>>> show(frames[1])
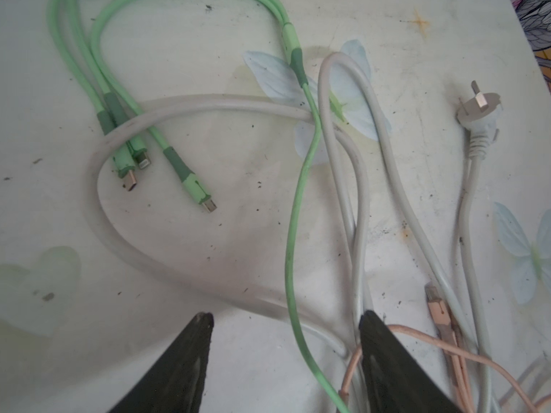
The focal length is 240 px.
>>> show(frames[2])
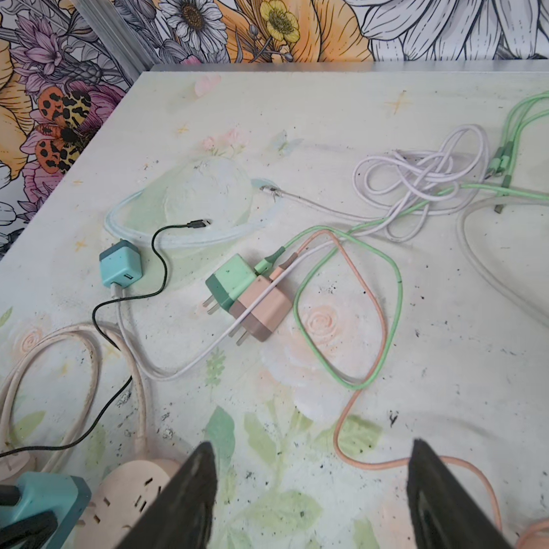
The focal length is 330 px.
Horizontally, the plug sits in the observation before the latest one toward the right.
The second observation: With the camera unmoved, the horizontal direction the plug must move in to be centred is right.
